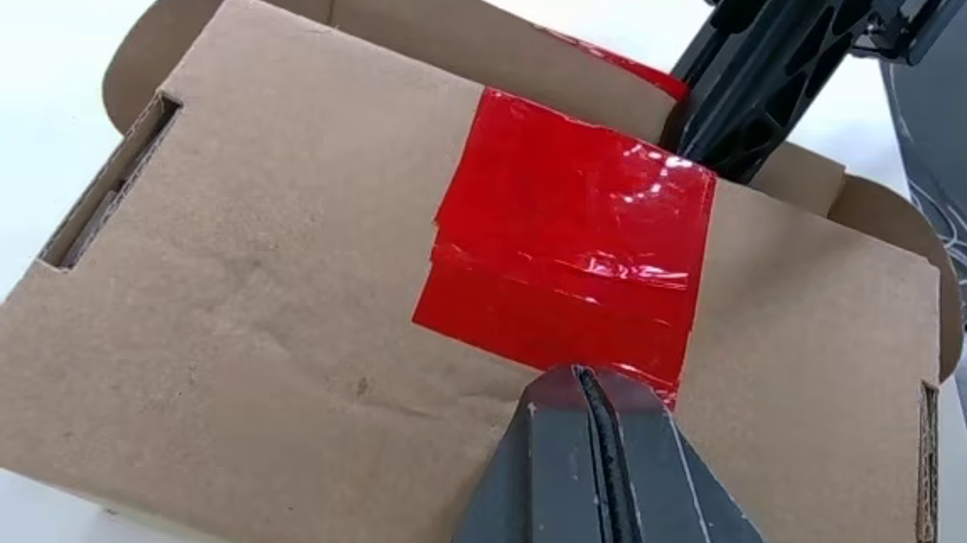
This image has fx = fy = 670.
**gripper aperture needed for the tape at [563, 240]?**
Looks like 4.8 centimetres.

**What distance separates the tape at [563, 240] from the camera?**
Looks like 11.6 centimetres.

